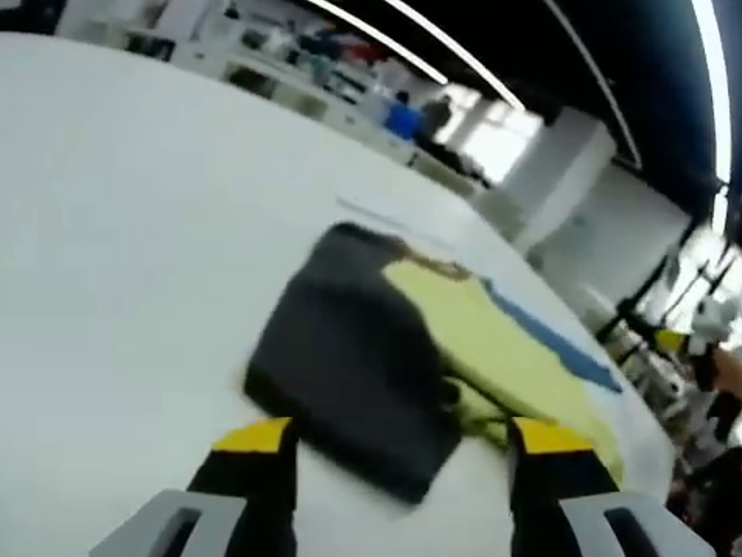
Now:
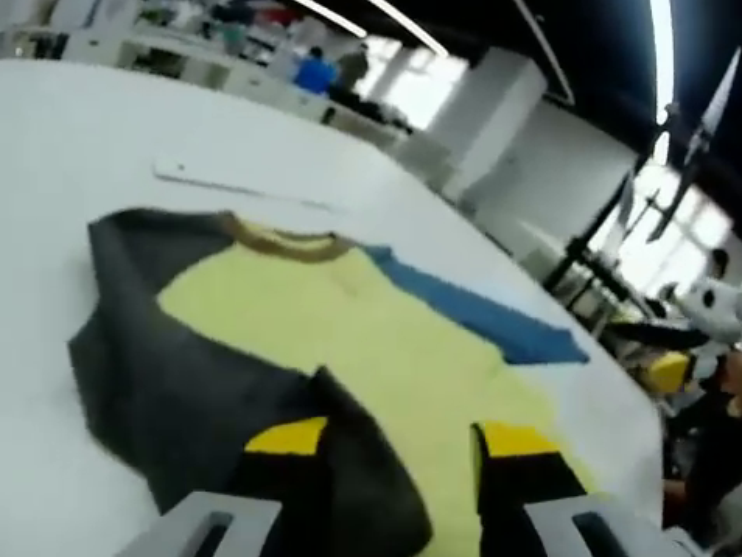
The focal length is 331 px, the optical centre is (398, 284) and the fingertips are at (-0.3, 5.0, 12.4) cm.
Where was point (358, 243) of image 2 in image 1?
[473, 272]
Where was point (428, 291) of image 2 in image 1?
[518, 317]
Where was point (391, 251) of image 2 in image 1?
[491, 283]
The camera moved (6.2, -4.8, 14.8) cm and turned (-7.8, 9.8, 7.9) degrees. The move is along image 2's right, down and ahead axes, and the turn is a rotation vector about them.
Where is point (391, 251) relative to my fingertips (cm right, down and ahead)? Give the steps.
In image 1: (491, 283)
Lens distortion: too large to triangulate
Estimated depth: about 37.1 cm
Right of the camera = (x - centre x) * depth / focal length = (391 - 398) * 37.1 / 331 = -0.8 cm
Down from the camera = (y - centre y) * depth / focal length = (251 - 284) * 37.1 / 331 = -3.7 cm
From the fingertips = (right, down, depth) - fingertips = (-0.8, -3.7, 37.1) - (-0.3, 5.0, 12.4) = (-0.5, -8.7, 24.7) cm
Between the fingers? no
